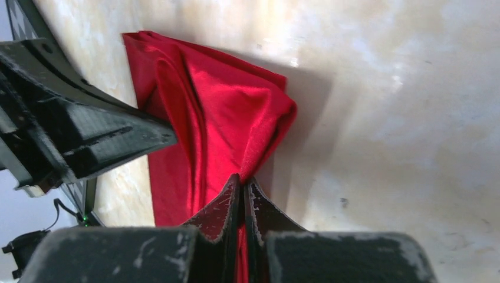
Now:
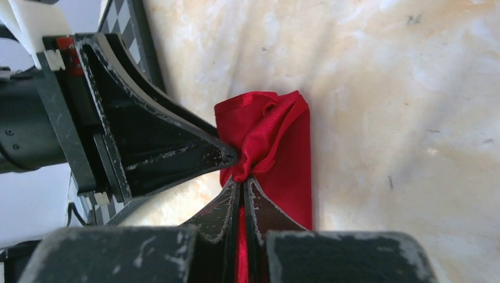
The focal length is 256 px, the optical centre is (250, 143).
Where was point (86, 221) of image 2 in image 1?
[76, 211]
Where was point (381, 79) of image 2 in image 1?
out of view
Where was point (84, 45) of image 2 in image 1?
moved
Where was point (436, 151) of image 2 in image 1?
[178, 15]
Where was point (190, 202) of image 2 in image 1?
hidden
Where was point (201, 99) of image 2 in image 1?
[89, 60]
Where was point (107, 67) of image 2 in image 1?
moved
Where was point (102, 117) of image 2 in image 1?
moved
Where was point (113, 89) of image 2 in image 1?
moved
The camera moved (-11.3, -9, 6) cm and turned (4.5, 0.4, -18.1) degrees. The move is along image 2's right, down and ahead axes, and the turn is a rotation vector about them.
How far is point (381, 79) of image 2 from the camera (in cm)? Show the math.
Same point in image 1: out of view, so can't triangulate
Estimated depth ~ 13.8 cm
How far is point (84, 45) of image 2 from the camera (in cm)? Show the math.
Same point in image 1: it moved, so can't triangulate
Estimated depth ~ 12.5 cm
